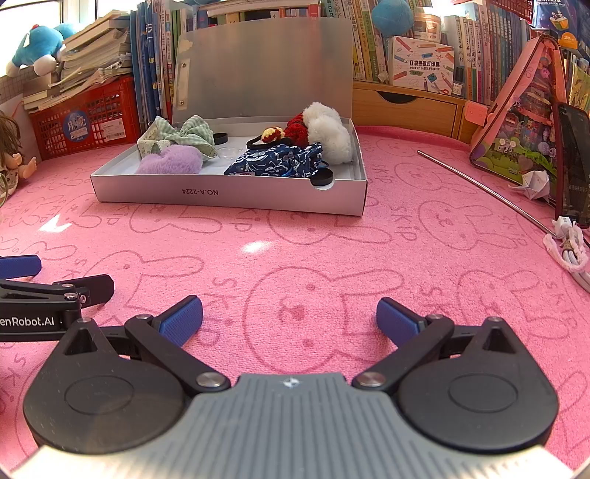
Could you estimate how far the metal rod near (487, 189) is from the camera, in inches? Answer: 11.2
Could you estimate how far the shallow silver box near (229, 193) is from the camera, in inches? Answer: 9.4
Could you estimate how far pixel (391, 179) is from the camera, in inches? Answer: 11.9
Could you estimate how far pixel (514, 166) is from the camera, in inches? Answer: 12.1
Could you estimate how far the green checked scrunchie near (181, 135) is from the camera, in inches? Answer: 13.2
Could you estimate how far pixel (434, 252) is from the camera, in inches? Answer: 7.9
